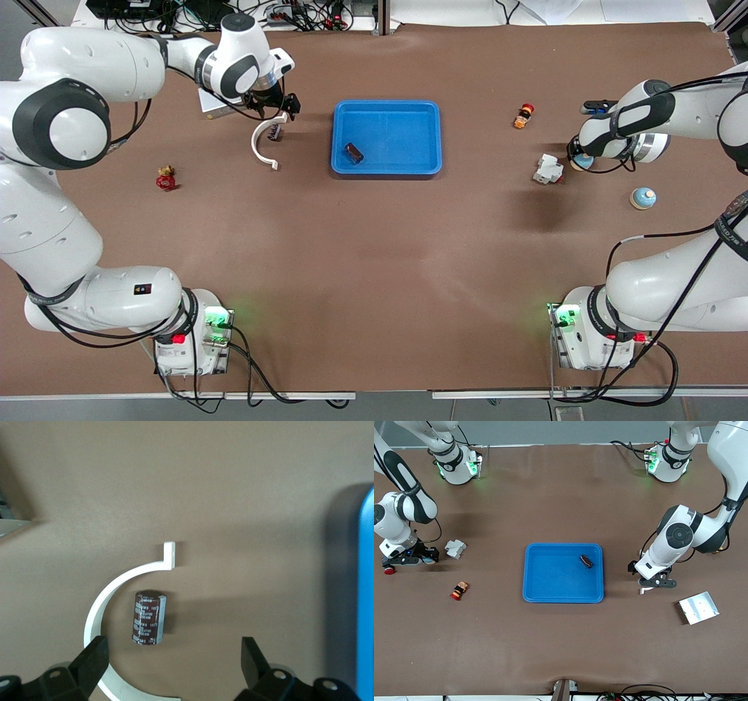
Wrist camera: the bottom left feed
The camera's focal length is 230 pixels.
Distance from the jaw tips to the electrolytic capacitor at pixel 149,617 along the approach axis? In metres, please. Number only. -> 0.04
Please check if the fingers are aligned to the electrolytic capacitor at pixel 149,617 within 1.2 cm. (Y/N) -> N.
